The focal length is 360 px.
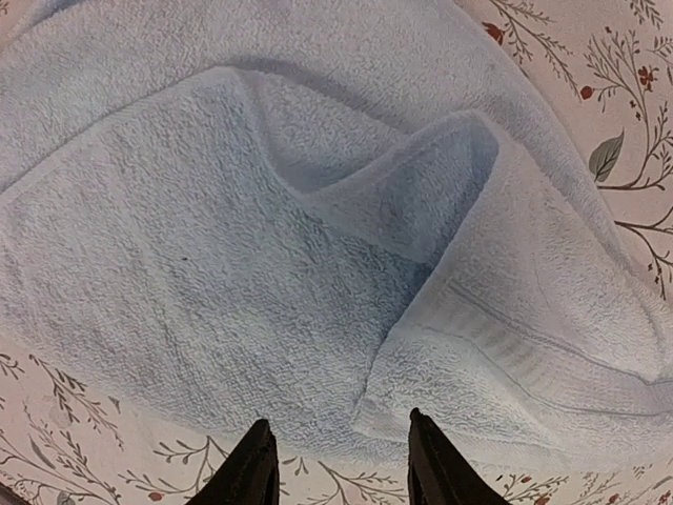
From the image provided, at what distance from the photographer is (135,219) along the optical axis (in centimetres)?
13.2

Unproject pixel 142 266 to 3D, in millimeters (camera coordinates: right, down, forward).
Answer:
(-82, 7, 135)

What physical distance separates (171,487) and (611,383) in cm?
24.1

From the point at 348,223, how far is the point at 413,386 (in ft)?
0.235

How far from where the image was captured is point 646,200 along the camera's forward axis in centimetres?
13.3

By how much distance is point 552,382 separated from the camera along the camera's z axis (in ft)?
0.447

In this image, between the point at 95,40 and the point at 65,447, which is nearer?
the point at 95,40

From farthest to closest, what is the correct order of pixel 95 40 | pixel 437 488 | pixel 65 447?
pixel 65 447 → pixel 95 40 → pixel 437 488

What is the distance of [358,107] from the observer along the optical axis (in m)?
0.128

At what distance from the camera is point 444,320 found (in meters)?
0.135

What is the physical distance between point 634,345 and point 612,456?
0.077 meters

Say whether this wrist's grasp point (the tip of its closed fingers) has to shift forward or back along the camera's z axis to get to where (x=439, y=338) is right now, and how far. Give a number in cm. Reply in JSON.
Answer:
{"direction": "forward", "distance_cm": 4.3}

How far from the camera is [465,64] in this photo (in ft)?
0.410

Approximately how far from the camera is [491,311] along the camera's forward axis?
0.438ft

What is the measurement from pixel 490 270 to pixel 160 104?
148mm

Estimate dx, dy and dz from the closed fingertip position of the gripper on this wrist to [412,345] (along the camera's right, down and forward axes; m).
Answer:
(0.028, -0.014, 0.044)

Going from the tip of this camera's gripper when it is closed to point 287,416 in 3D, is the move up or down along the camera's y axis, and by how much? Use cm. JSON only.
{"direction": "down", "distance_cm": 2.1}

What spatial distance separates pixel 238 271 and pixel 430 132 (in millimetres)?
91

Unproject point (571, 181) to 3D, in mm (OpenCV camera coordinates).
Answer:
(102, -30, 132)

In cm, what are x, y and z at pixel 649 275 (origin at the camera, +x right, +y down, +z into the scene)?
(16.4, 1.3, 13.9)

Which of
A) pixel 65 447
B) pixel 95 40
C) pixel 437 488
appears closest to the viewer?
pixel 437 488

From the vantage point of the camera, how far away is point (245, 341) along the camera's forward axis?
14.0 centimetres

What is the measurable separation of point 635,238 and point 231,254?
0.190 metres

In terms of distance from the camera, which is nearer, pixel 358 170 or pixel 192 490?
pixel 358 170

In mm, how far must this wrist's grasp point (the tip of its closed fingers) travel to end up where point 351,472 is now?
80

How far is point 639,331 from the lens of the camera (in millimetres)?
134

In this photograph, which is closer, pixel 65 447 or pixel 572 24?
pixel 572 24
